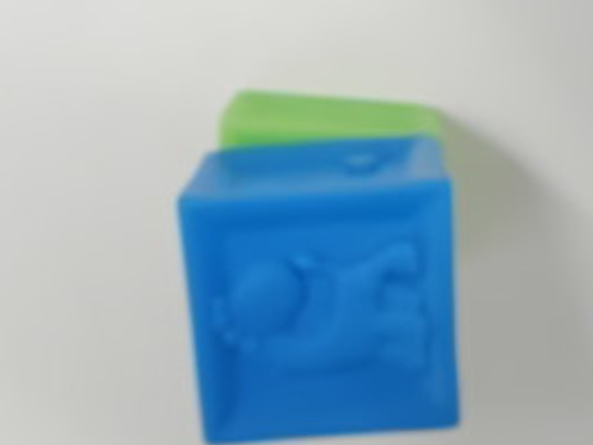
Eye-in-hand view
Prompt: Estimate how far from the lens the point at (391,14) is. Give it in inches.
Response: 12.6 in

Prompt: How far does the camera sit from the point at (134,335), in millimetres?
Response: 343 mm

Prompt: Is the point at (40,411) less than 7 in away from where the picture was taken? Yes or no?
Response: No

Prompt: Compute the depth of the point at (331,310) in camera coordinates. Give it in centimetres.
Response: 23.4 cm

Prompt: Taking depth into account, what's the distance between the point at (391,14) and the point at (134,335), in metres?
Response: 0.118 m

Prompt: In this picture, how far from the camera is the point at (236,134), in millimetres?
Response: 277 mm

